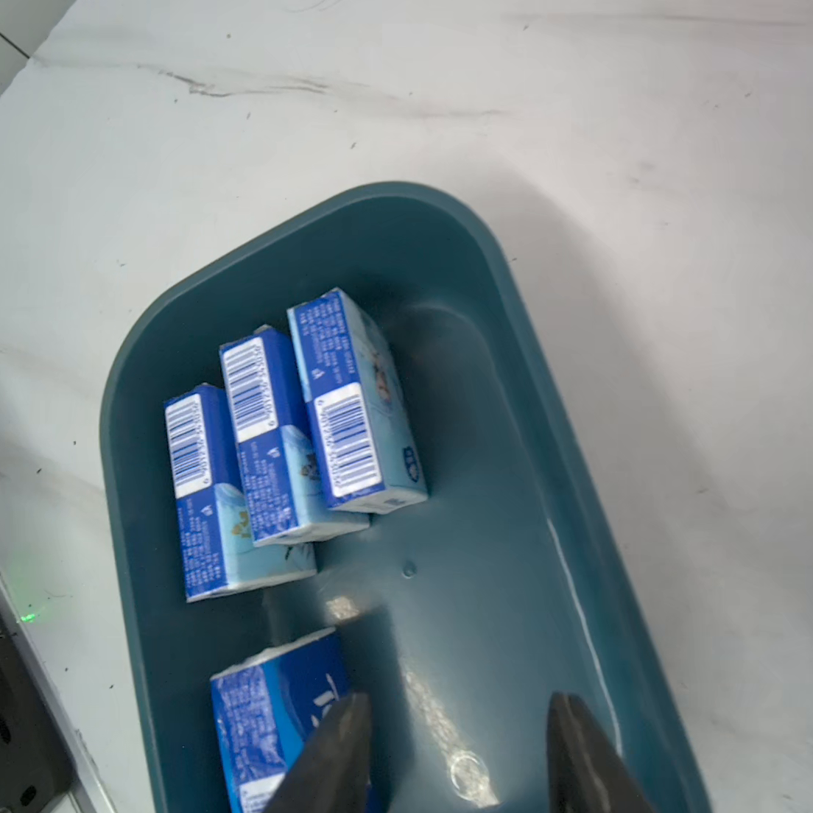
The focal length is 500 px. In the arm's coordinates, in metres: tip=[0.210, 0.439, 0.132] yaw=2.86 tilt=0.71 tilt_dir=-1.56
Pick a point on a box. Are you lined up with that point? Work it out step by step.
Box: at (370, 467)
Spot straight below the gripper: (527, 636)
Gap right in the picture ≈ -0.047 m
Gap up in the picture ≈ 0.057 m
Picture right, in the arm's axes = (cos(yaw), sin(yaw)) = (cos(2.86), sin(2.86)) = (-0.961, 0.278)
Picture up, in the arm's axes = (-sin(yaw), cos(yaw)) = (-0.278, -0.961)
Move = gap right × picture right + gap up × picture up = -0.047 × (-0.961, 0.278) + 0.057 × (-0.278, -0.961) = (0.029, -0.068) m
New position = tip + move = (0.210, 0.439) + (0.029, -0.068) = (0.239, 0.371) m
Distance to move = √(0.029² + (-0.068)²) = 0.074 m
Lined up (within 0.02 m)? 0.074 ≥ 0.02, so no
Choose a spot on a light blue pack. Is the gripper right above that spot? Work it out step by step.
Light blue pack: at (292, 517)
Spot straight below the gripper: (527, 636)
Gap right in the picture ≈ -0.077 m
Gap up in the picture ≈ 0.042 m
Picture right, in the arm's axes = (cos(yaw), sin(yaw)) = (cos(2.86), sin(2.86)) = (-0.961, 0.278)
Picture up, in the arm's axes = (-sin(yaw), cos(yaw)) = (-0.278, -0.961)
Move = gap right × picture right + gap up × picture up = -0.077 × (-0.961, 0.278) + 0.042 × (-0.278, -0.961) = (0.062, -0.062) m
New position = tip + move = (0.210, 0.439) + (0.062, -0.062) = (0.272, 0.377) m
Distance to move = √(0.062² + (-0.062)²) = 0.088 m
Lined up (within 0.02 m)? 0.088 ≥ 0.02, so no
